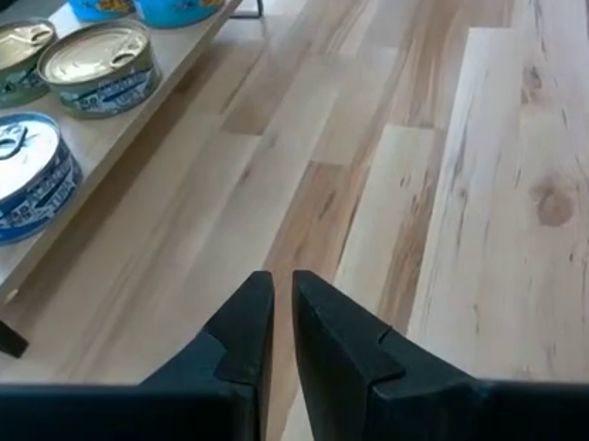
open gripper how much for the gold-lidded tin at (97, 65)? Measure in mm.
The gold-lidded tin at (97, 65): about 76 mm.

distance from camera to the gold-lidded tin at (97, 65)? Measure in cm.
The gold-lidded tin at (97, 65) sits about 32.8 cm away.

